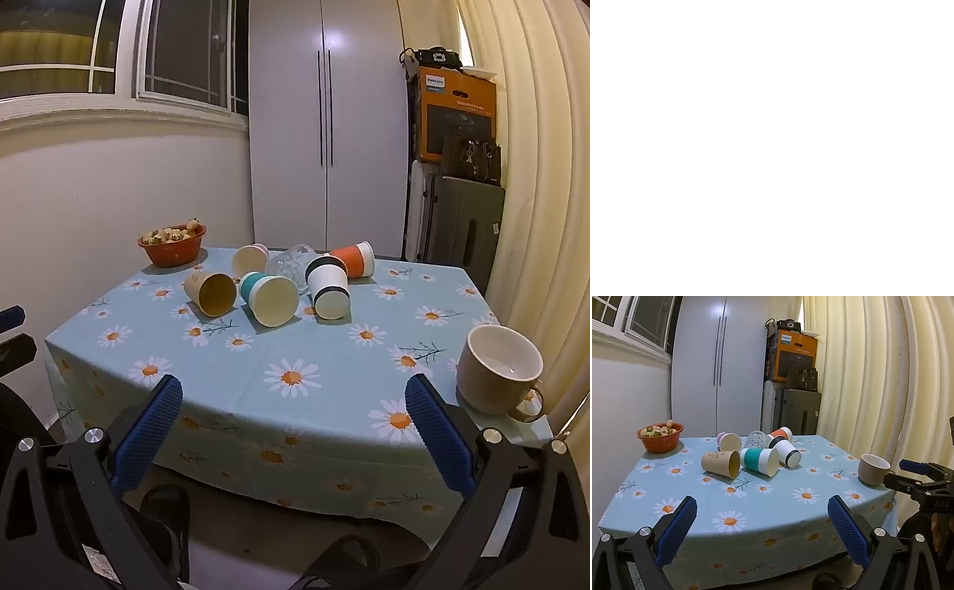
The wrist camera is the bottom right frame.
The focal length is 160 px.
Question: How far from the camera would you say the teal-banded cup near x=760, y=461 is in inches? Round it.
Answer: Around 16 inches.

Question: How far is the black-banded white cup near x=788, y=453 from me, looking through this camera in inches? Round it.
Answer: Around 19 inches.

Question: Of the two, the pink cup near x=729, y=441 and the brown paper cup near x=722, y=464, which one is farther back?
Answer: The pink cup.

Question: Compute the norm of the vector from the brown paper cup near x=722, y=464 to the blue daisy cloth near x=736, y=503. Use inches. Round it.
Answer: Around 4 inches.

Question: Find the depth of the beige mug near x=873, y=470. Use inches. Round it.
Answer: Around 15 inches.

Question: How far is the blue daisy cloth near x=736, y=503 from where the picture was taken in inches? Round it.
Answer: Around 13 inches.

